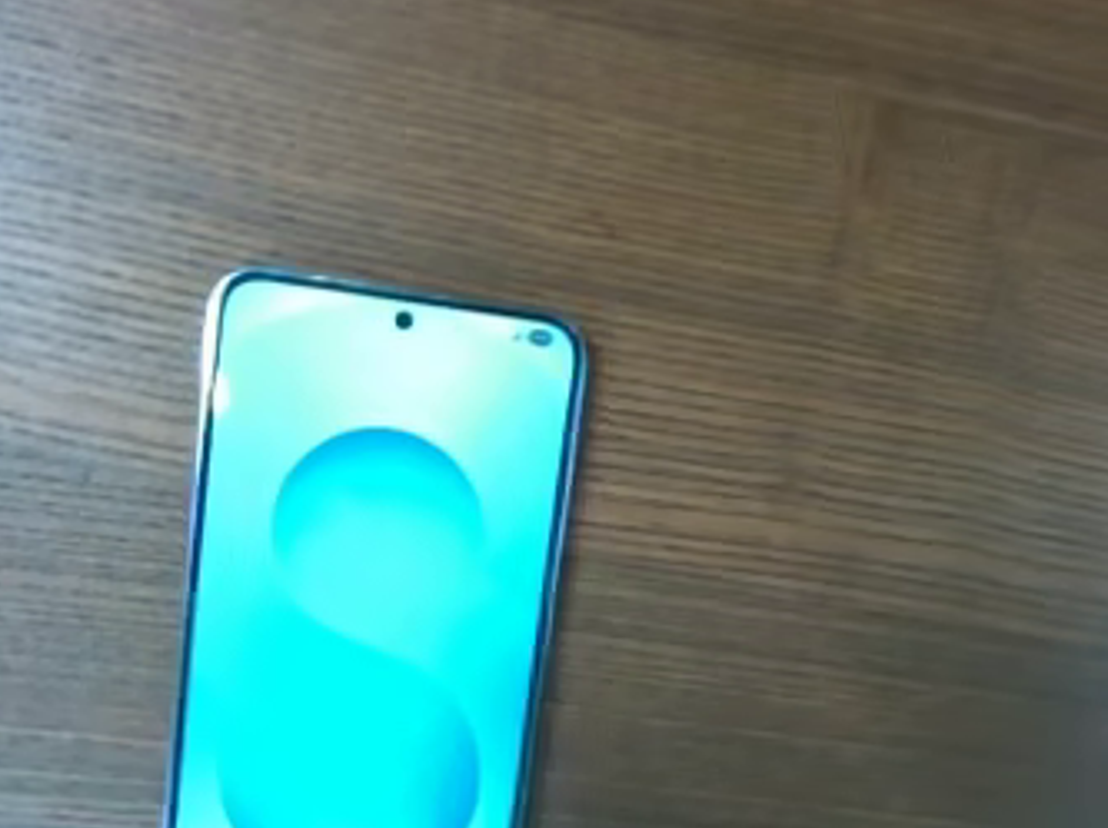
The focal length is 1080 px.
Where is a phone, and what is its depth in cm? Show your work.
Position in the image: (390, 397)
Edges: (184, 630), (545, 663)
Size in the image = √((545 − 184)² + (663 − 630)²) = 363 px
Actual size ≈ 7.0 cm
Depth = focal length × actual size / size in the image = 1080 × 7.0 / 363 = 20.8 cm
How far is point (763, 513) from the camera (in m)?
0.23
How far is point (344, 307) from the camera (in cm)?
20.0
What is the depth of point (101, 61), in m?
0.20
